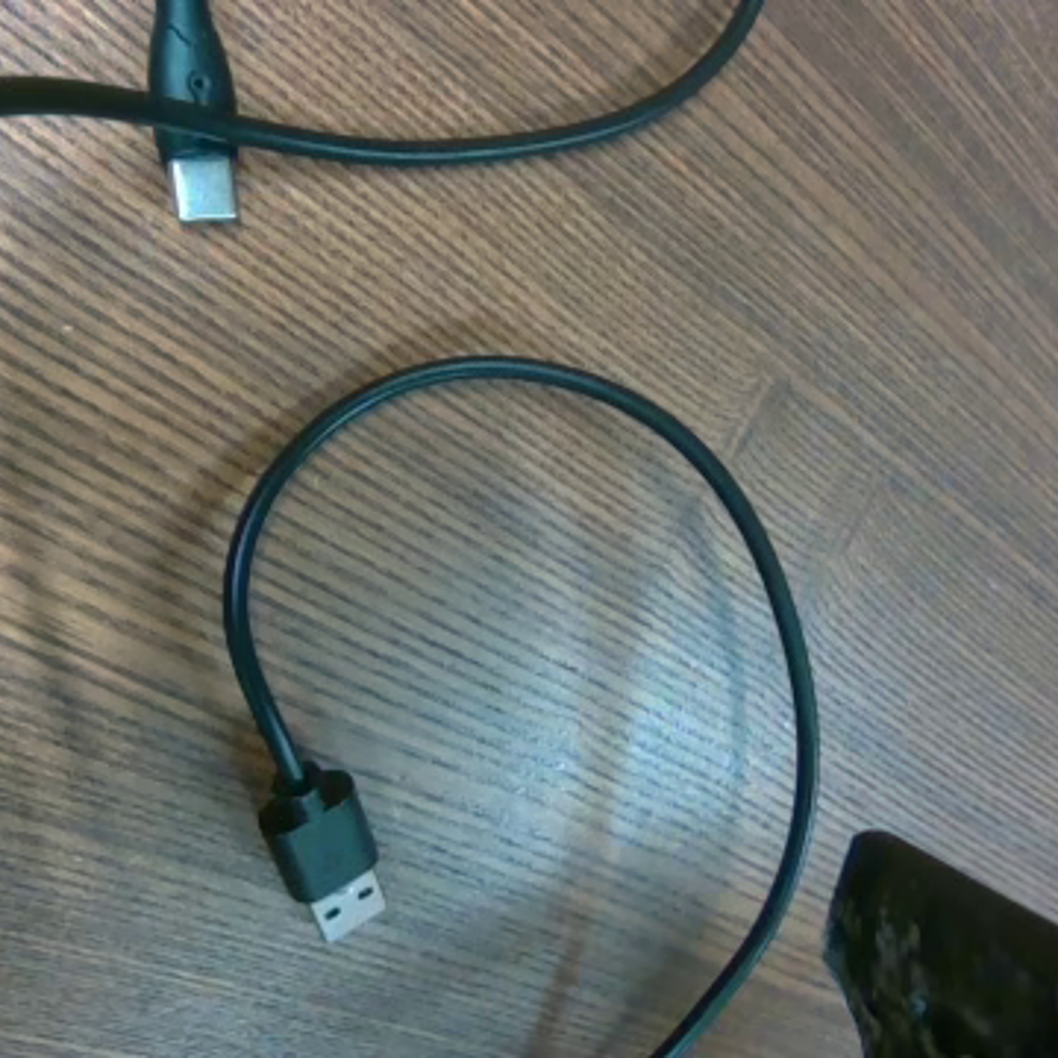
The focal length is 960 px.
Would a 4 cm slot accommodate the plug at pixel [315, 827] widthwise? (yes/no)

yes

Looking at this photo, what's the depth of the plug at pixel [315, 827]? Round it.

about 14 cm

